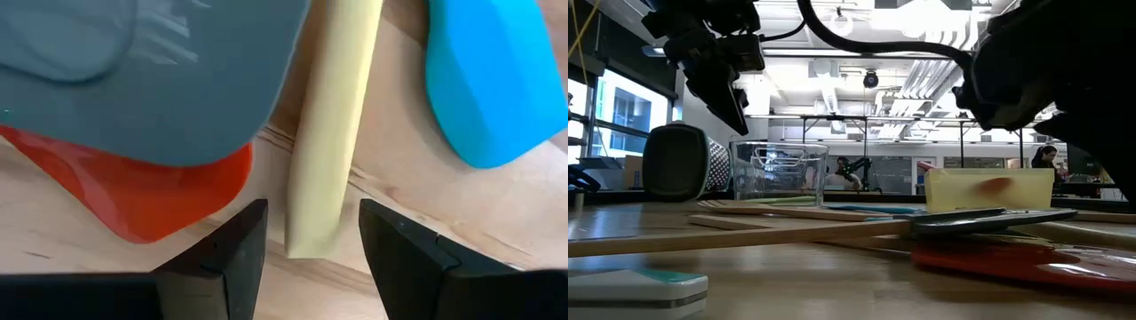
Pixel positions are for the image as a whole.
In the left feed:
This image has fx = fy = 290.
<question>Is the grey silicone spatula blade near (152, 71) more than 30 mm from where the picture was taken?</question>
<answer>Yes</answer>
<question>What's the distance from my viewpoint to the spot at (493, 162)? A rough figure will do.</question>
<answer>101 mm</answer>
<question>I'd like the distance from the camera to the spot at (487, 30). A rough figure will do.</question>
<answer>78 mm</answer>
